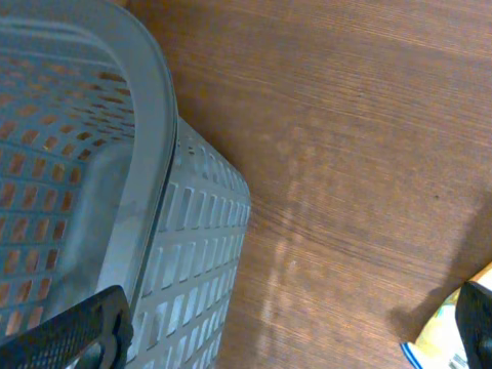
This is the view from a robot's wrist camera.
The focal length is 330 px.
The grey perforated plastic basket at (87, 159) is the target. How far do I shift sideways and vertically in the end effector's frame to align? Left by 274 mm and down by 88 mm.
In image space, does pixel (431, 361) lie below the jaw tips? Yes.
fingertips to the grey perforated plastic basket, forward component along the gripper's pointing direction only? 334 mm.
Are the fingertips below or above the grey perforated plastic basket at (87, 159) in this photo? Below.
